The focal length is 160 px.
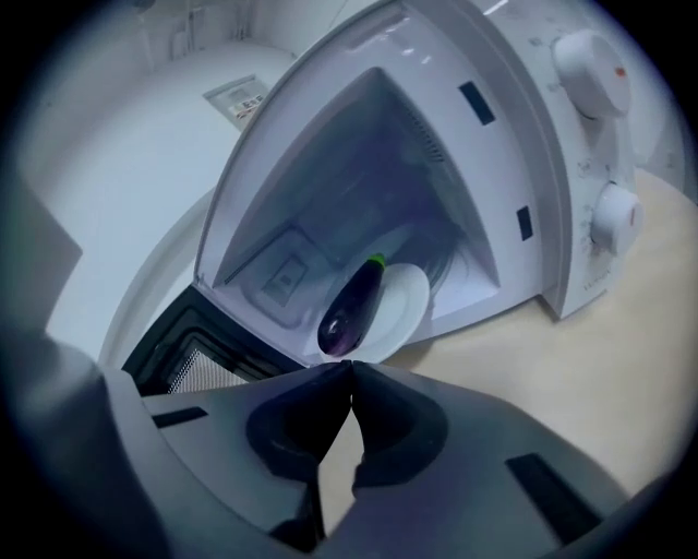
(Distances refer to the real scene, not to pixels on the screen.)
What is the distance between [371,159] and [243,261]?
0.987 ft

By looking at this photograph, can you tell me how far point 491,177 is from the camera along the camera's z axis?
68 millimetres

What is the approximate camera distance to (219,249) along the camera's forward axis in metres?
0.14

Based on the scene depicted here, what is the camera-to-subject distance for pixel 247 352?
20.4 centimetres

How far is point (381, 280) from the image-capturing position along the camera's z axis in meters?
0.21

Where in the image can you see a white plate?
(400,301)

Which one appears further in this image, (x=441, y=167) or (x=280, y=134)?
(x=441, y=167)

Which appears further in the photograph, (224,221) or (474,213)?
(224,221)

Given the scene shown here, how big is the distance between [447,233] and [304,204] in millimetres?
291

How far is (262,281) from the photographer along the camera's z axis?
0.28 metres

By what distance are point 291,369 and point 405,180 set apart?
409mm

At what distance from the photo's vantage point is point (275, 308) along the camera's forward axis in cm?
27.0

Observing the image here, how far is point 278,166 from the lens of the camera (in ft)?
0.29

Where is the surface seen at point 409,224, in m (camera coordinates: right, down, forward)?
(0.122, -0.119, 0.327)

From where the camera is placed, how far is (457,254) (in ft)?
0.60

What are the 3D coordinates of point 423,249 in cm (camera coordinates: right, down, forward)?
(10.9, -4.7, 23.4)

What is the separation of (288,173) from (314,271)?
0.31 metres

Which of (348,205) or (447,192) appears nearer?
(447,192)

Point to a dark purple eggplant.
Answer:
(352, 308)
